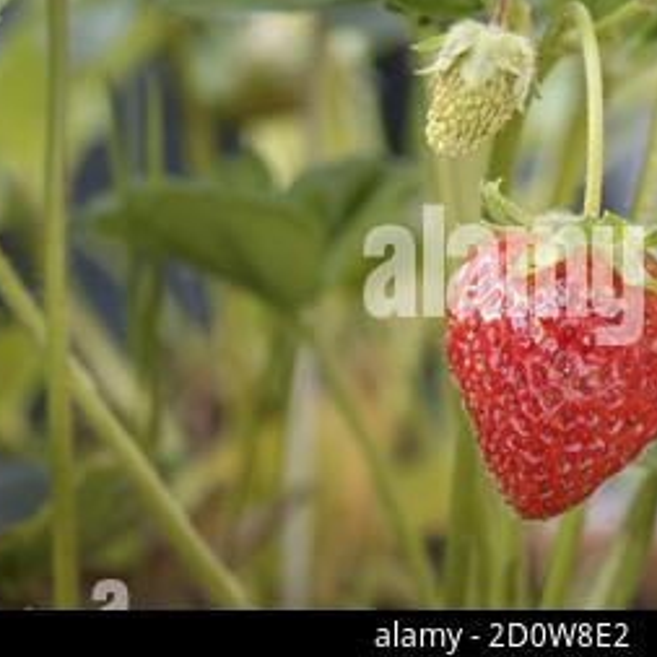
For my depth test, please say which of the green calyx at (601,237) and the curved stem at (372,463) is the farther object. the curved stem
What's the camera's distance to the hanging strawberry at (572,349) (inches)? 12.7 in
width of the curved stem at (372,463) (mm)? 3 mm
